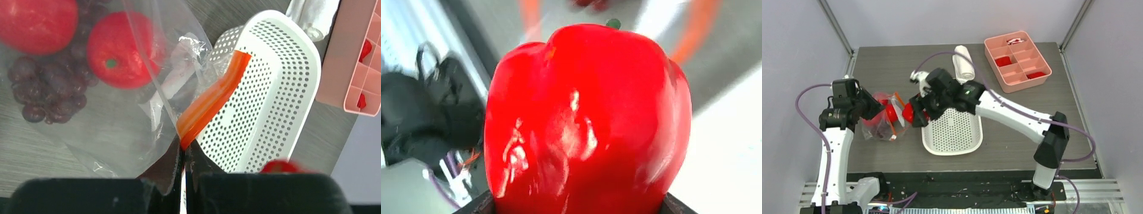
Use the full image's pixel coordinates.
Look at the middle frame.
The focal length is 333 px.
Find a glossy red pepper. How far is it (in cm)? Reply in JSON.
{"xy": [586, 147], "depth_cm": 9.7}
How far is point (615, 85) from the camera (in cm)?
9.9
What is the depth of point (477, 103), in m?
0.439
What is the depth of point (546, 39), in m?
0.398
